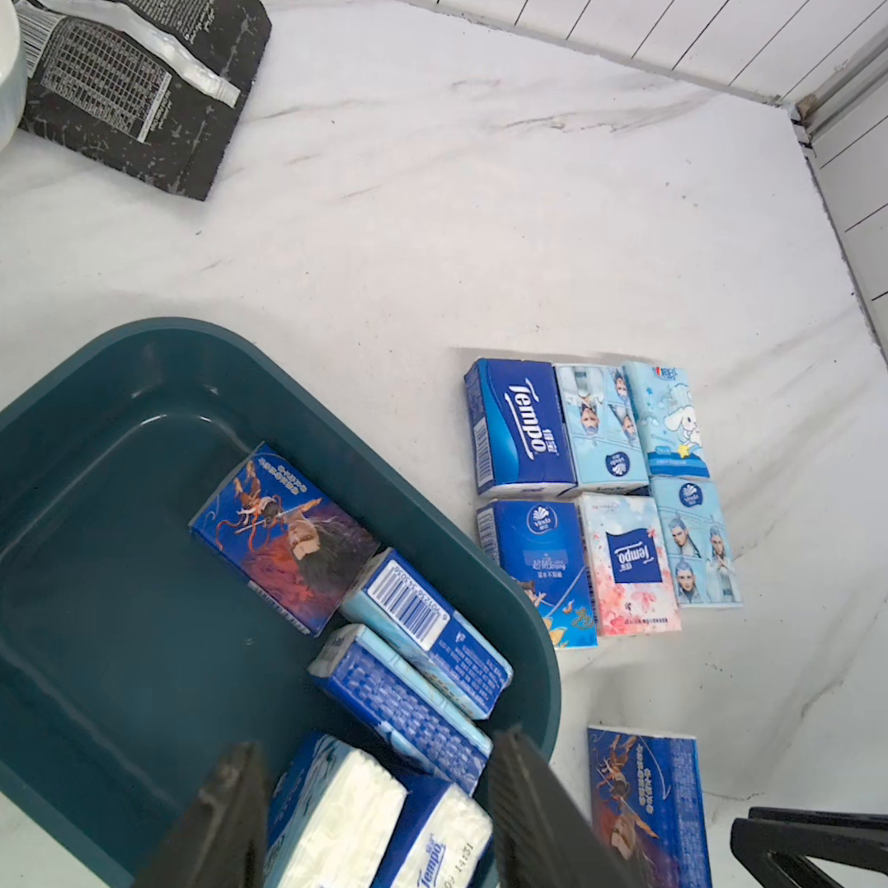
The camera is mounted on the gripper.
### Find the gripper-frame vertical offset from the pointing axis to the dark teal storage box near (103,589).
Go 7.8 centimeters down.

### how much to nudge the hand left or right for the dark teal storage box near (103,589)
From here, 11.6 centimeters to the left.

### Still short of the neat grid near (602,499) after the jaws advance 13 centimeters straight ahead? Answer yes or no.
yes

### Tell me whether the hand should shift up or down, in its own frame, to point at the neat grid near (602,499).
It's down.

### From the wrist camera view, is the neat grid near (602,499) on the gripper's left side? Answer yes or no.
no

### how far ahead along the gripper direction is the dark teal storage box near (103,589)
Estimated 13.2 centimeters.

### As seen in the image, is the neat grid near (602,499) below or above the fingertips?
The neat grid near (602,499) appears above the fingertips in the image.

